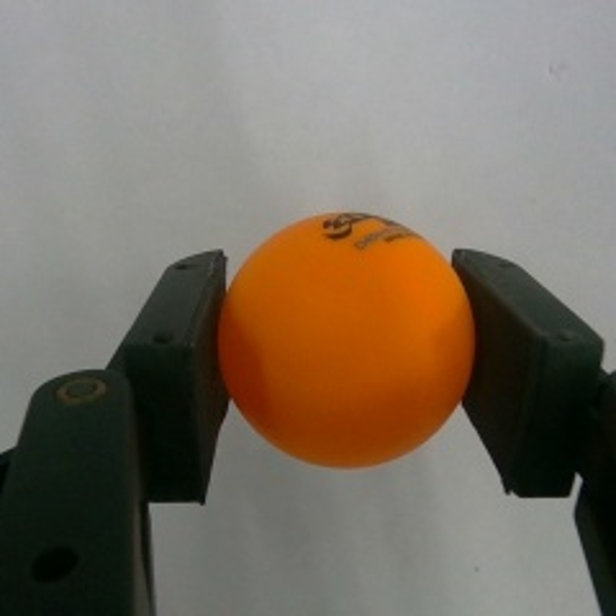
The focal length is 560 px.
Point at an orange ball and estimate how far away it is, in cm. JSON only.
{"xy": [347, 324], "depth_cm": 8.5}
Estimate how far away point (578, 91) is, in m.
0.149
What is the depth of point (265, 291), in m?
0.090
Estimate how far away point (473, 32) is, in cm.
15.0
